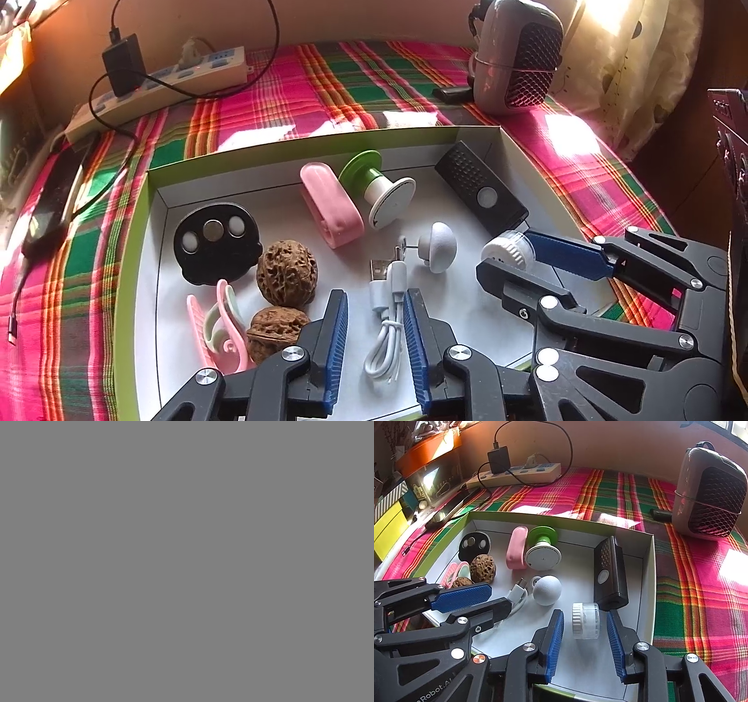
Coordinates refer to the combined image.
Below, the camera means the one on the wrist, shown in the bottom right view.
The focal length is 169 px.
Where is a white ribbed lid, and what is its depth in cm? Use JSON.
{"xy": [584, 621], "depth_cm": 10.9}
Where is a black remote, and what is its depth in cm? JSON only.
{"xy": [609, 572], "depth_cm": 13.4}
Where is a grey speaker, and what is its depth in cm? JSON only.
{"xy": [710, 495], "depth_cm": 14.7}
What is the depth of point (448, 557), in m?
0.169
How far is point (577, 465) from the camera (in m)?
0.383
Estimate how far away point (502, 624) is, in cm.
13.2
